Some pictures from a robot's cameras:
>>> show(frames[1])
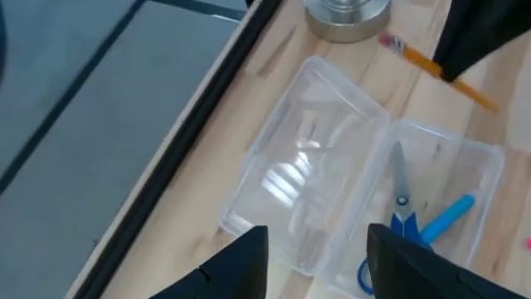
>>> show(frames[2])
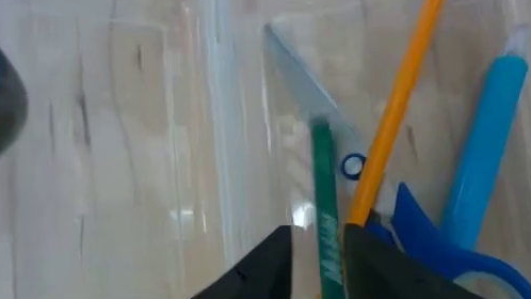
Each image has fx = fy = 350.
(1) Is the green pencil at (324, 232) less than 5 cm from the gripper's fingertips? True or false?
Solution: true
